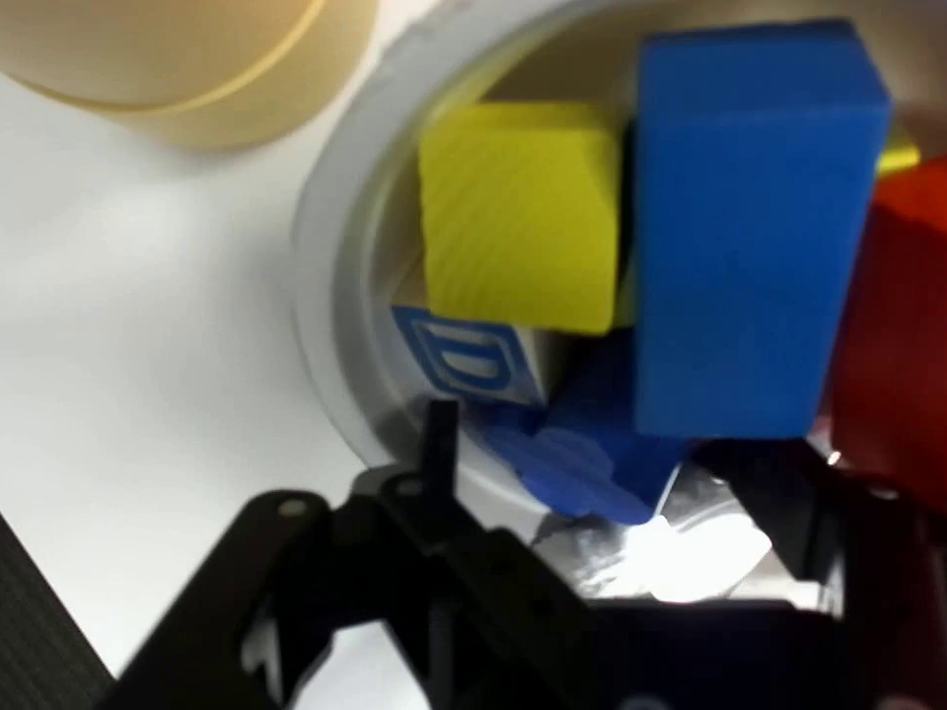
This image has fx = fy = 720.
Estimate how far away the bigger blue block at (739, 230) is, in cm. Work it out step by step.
True size ≈ 3.0 cm
Opposite edges: (635, 230), (862, 230)
Size in pixels = 862 − 635 = 227 px
Depth = focal length × true size ÷ size in pixels = 720 × 3.0 ÷ 227 = 9.5 cm
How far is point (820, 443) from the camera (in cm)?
14.8
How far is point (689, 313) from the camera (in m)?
0.109
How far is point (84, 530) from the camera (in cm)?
22.1
